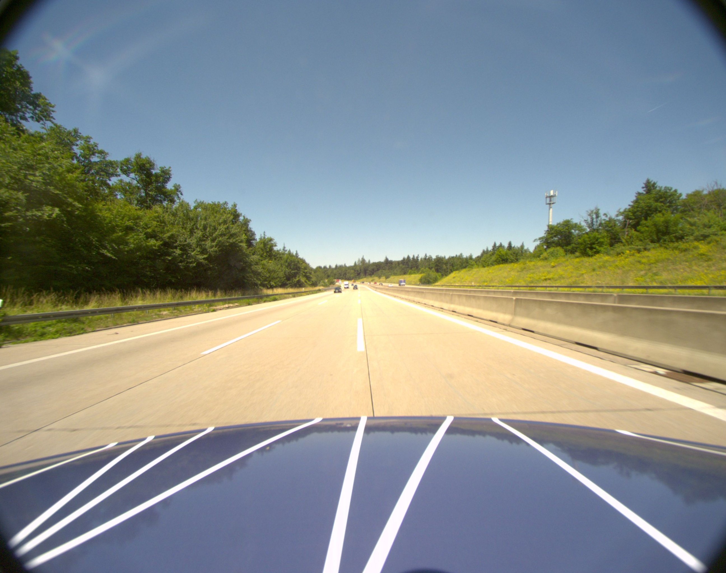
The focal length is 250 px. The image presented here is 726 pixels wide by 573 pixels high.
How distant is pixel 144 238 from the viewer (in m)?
18.6

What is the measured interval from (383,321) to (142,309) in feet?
42.0

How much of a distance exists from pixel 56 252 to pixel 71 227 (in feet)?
5.65

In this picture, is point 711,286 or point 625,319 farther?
point 711,286

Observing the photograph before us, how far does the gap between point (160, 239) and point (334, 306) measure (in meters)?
14.2

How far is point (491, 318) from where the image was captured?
10098mm

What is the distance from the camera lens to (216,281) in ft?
89.0

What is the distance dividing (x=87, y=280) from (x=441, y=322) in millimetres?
20777

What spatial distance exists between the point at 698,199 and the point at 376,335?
8419 cm

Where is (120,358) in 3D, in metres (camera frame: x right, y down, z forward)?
(-6.21, 1.77, 6.50)

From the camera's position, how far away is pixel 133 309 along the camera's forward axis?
1297 centimetres

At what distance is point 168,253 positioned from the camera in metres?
20.2

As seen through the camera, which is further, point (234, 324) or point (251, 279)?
point (251, 279)

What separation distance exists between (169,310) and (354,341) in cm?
1480

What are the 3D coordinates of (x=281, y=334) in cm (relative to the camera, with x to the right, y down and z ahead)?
(-295, 162, 907)

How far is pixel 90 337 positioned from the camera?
9.59m

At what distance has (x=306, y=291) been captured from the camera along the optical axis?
180 feet

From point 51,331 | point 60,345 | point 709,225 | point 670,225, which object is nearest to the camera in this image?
point 60,345

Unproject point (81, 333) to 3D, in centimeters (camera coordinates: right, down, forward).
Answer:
(-1099, 170, 989)

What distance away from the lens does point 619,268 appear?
3241 centimetres

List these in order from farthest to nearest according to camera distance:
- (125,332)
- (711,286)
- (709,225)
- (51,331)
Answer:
1. (709,225)
2. (711,286)
3. (125,332)
4. (51,331)

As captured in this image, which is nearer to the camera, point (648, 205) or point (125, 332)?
point (125, 332)

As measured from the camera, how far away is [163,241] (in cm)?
2028
